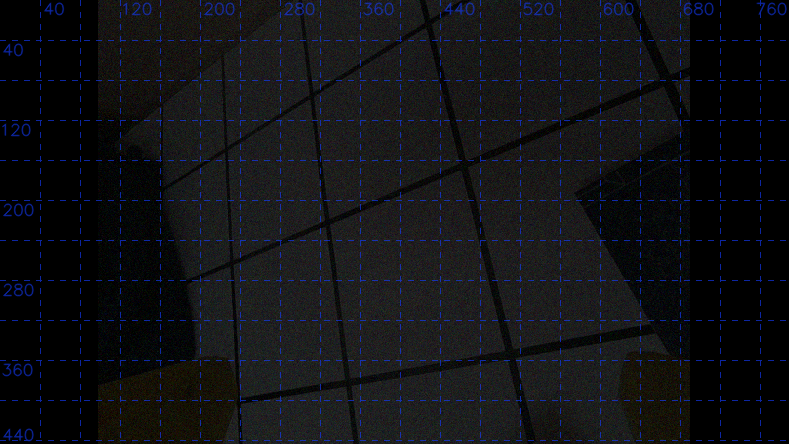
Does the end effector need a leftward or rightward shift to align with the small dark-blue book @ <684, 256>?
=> right
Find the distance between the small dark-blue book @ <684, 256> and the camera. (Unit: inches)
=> 5.9
